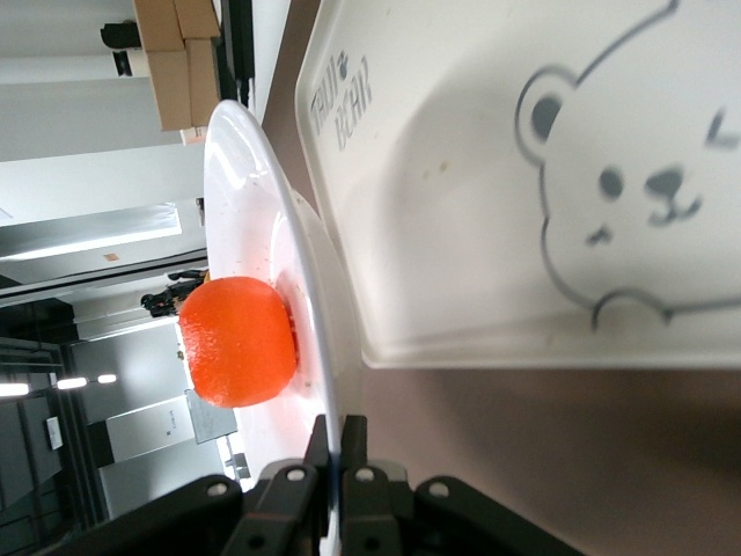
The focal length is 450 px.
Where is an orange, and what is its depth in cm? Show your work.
Pixel: (235, 323)
Edges: (226, 278), (251, 403)
Apparent span = √((251 − 226)² + (403 − 278)²) = 127 px
True span ≈ 6.5 cm
Distance = focal length × true span ÷ apparent span = 450 × 6.5 ÷ 127 = 23.0 cm
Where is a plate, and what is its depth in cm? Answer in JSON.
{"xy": [266, 236], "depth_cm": 25.1}
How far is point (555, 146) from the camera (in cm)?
17.2
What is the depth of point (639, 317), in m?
0.15
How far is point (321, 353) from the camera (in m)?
0.13
